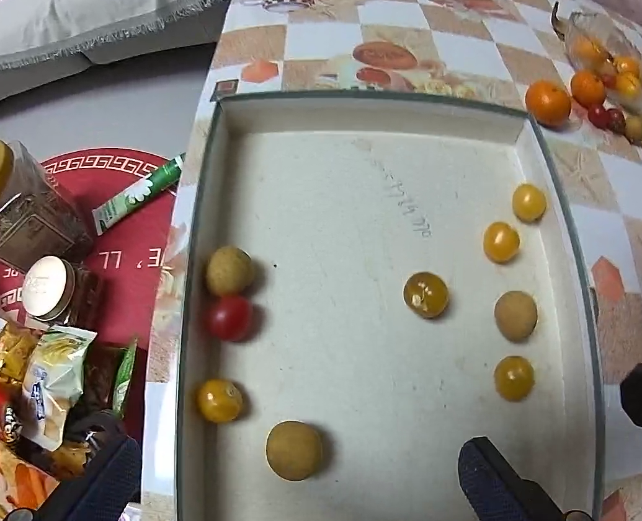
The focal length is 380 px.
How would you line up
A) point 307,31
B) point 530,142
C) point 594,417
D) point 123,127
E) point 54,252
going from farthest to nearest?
point 123,127 > point 54,252 > point 307,31 > point 530,142 > point 594,417

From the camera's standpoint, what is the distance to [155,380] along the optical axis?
0.190 metres

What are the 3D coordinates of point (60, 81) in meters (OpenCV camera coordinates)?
(-1.000, -0.775, 1.149)

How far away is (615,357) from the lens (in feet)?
0.630

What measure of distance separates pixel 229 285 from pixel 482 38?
34.4 cm

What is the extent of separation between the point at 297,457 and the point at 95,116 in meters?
1.297

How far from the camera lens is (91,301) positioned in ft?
1.279

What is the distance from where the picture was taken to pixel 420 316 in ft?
0.621

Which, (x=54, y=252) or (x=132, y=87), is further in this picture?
(x=132, y=87)

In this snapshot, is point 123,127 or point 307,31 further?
point 123,127

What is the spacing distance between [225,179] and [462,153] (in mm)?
159

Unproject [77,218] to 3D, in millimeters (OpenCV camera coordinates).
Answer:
(-316, -68, 430)

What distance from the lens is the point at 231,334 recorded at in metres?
0.183

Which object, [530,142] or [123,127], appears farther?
[123,127]

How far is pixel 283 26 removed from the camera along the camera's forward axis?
0.314m

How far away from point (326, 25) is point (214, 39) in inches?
30.22

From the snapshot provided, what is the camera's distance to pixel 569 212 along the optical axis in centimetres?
19.5

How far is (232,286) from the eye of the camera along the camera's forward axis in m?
0.188

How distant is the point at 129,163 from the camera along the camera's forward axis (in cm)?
49.6

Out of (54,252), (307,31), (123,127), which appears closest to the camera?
(307,31)

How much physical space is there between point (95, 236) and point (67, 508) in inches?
18.57

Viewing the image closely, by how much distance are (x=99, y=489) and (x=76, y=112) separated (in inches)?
55.26

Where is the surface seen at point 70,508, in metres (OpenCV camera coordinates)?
(-0.055, 0.052, 0.057)
